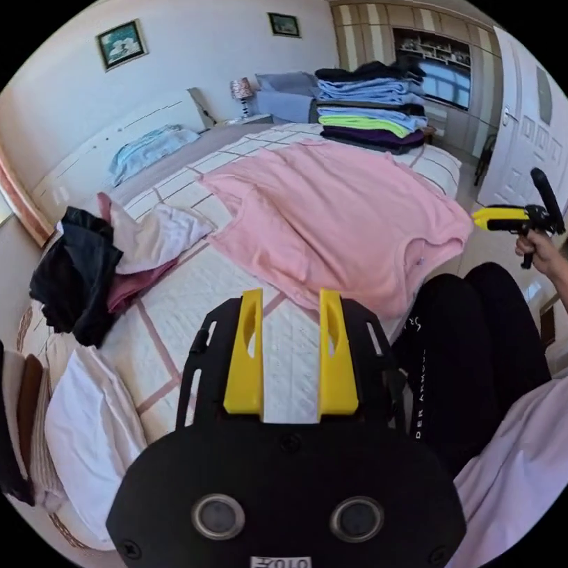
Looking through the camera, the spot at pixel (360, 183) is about 0.382 m away.
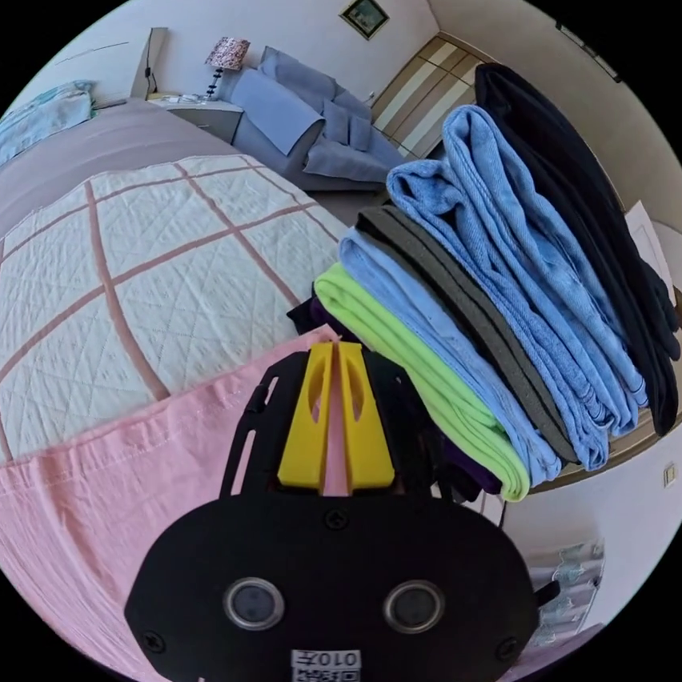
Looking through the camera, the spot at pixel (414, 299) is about 0.148 m away.
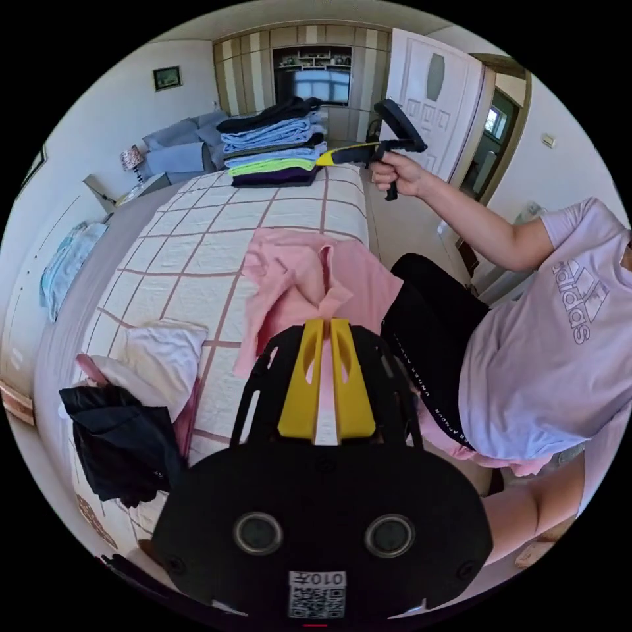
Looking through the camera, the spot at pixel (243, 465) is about 0.044 m away.
